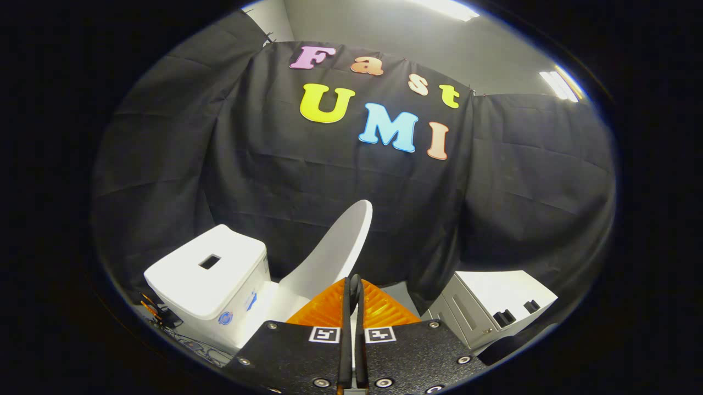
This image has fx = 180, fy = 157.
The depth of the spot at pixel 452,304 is 49.2 centimeters.
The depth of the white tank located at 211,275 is 26.0 centimeters.
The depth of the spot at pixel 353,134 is 99.7 centimeters.
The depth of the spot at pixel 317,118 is 94.8 centimeters.
